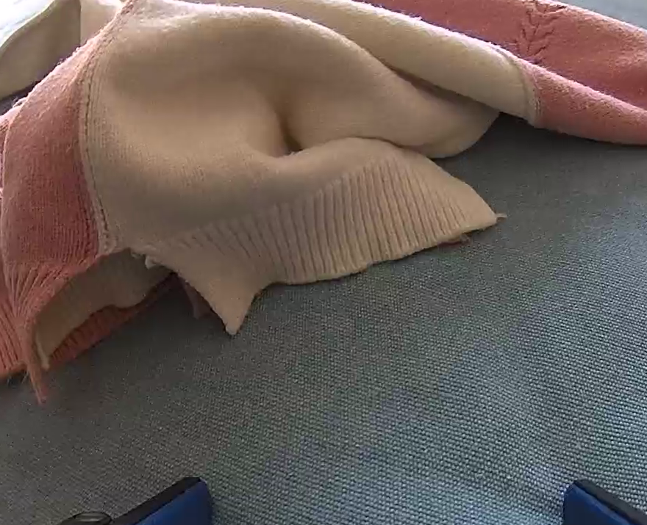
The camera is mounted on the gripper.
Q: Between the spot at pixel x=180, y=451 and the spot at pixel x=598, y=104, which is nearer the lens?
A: the spot at pixel x=180, y=451
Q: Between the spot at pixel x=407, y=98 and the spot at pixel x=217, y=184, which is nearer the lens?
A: the spot at pixel x=217, y=184
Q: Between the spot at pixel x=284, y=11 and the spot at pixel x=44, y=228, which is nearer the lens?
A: the spot at pixel x=44, y=228
